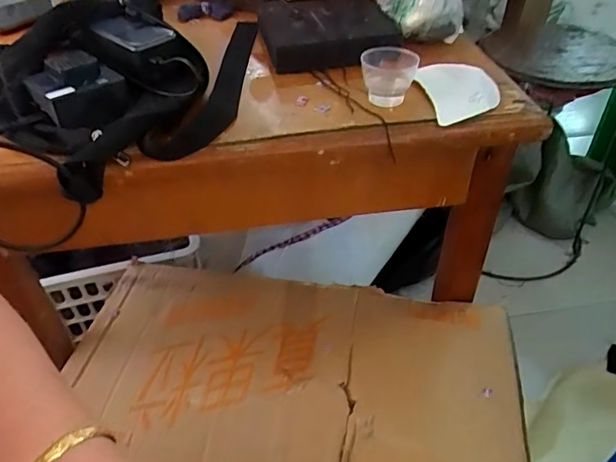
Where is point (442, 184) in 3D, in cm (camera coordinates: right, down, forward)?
(14.4, -5.0, 54.3)

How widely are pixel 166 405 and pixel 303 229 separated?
514 millimetres

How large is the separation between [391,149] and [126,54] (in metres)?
0.285

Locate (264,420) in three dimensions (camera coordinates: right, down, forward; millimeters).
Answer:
(-48, 211, 564)

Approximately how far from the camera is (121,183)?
46.6 cm

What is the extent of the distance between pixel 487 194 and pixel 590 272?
2.204 feet

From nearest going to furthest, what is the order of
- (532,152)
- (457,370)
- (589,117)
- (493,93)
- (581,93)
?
(493,93)
(457,370)
(581,93)
(532,152)
(589,117)

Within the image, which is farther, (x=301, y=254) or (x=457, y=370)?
(x=301, y=254)

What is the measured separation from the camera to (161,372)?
608 millimetres

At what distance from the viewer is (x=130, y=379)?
596 mm

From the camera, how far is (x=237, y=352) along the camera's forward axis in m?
0.621

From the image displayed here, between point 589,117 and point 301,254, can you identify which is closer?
point 301,254

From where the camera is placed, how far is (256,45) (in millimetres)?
622

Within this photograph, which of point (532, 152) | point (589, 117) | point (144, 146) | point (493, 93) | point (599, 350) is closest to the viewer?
point (144, 146)

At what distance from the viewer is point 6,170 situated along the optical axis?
0.449 meters

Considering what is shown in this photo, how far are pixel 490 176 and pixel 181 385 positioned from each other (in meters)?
0.427

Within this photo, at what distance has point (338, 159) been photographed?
0.484 meters

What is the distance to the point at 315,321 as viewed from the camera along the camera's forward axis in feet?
2.130

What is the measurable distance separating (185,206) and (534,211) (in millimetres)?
940

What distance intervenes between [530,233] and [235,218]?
903mm

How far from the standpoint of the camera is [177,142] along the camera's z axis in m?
0.466

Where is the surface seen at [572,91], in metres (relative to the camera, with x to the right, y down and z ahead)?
(0.460, -0.243, 0.881)

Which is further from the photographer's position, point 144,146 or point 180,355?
point 180,355
